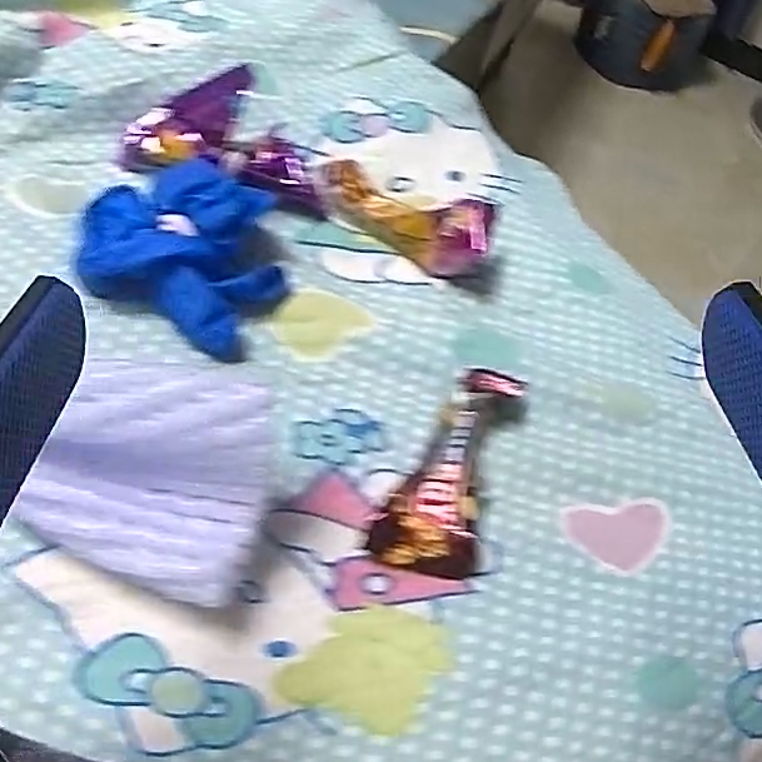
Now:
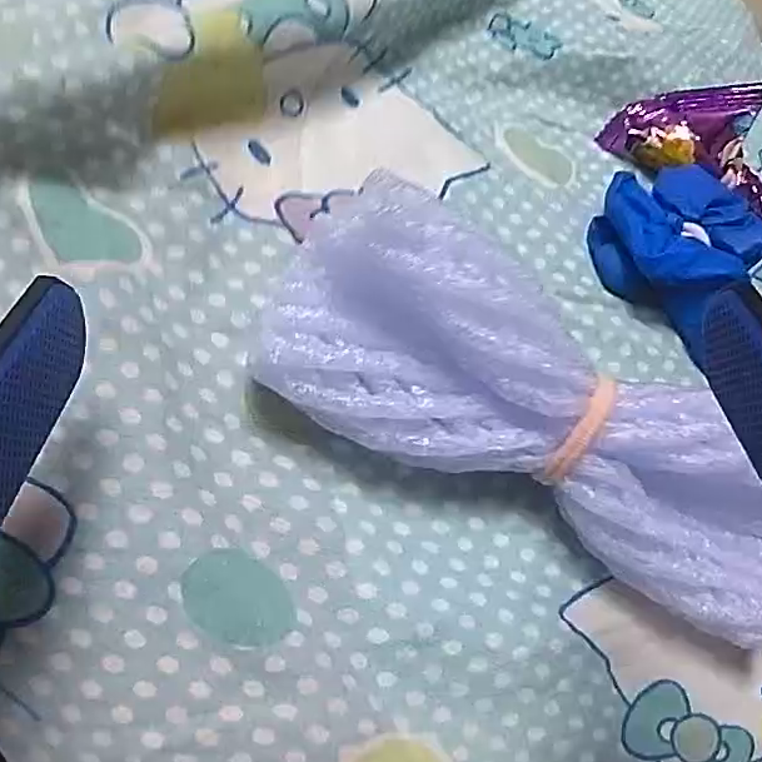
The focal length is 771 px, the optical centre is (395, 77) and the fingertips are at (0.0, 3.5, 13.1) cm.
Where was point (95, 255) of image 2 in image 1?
out of view
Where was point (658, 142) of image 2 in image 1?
[159, 147]
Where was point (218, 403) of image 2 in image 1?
out of view
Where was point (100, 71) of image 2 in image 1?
out of view
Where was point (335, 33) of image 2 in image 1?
out of view
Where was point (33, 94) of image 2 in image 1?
out of view
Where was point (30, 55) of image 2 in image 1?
out of view
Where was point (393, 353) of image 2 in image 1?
out of view
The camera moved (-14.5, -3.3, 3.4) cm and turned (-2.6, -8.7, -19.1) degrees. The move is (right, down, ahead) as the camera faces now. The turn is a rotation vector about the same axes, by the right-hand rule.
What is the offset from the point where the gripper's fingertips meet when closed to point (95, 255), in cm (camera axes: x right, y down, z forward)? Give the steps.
Same point in image 1: out of view, so can't triangulate
Depth ~ 14.9 cm
Right of the camera ~ -6.3 cm
Down from the camera ~ 3.7 cm
Offset = (right, down, depth) - fingertips = (-6.3, 3.7, 14.9) - (0.0, 3.5, 13.1) = (-6.3, 0.2, 1.8) cm
Would the fingertips close on that exact spot? no
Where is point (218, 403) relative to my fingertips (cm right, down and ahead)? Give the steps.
Same point in image 1: out of view, so can't triangulate
Depth ~ 14.3 cm
Right of the camera ~ -3.6 cm
Down from the camera ~ 6.6 cm
Offset = (right, down, depth) - fingertips = (-3.6, 6.6, 14.3) - (0.0, 3.5, 13.1) = (-3.6, 3.1, 1.2) cm
Would the fingertips close on that exact spot? no
